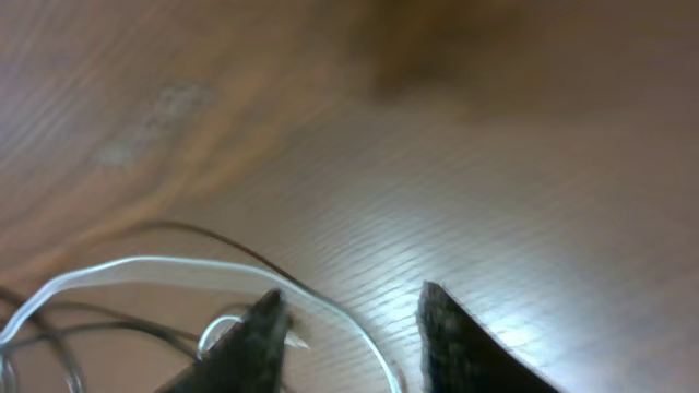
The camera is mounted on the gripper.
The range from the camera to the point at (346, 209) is one hundred seventy-three millimetres.
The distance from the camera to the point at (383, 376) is one hundred ninety-five millimetres.
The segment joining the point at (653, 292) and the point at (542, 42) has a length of one hundred thirteen millimetres.
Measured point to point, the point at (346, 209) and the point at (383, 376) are ninety-eight millimetres apart.
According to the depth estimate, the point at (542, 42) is one hundred thirty-three millimetres from the camera.
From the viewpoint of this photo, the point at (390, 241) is one hundred seventy-two millimetres away.
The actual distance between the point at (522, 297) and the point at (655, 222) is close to sixty millimetres.
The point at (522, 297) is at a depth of one hundred sixty-two millimetres.
